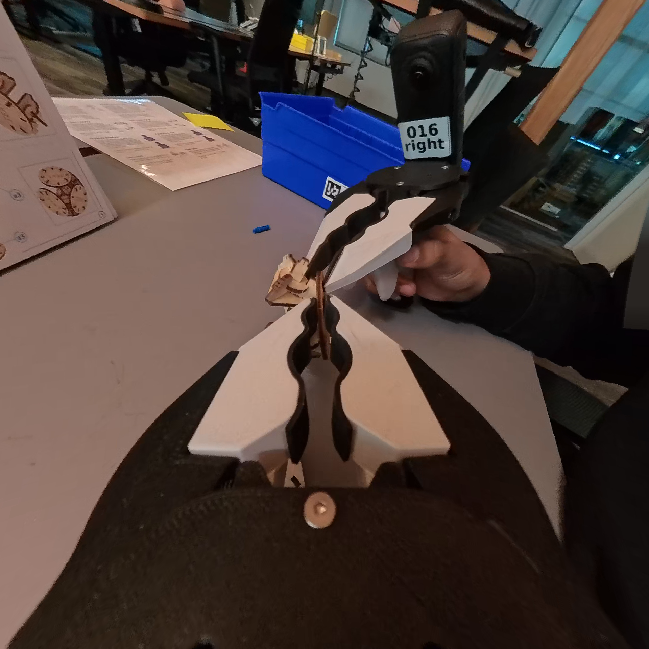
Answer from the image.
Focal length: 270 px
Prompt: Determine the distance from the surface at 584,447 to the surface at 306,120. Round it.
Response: 45 cm

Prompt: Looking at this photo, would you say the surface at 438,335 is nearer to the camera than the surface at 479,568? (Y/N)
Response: N

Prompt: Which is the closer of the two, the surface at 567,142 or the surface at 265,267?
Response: The surface at 265,267

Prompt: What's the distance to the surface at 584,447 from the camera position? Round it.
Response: 22 cm

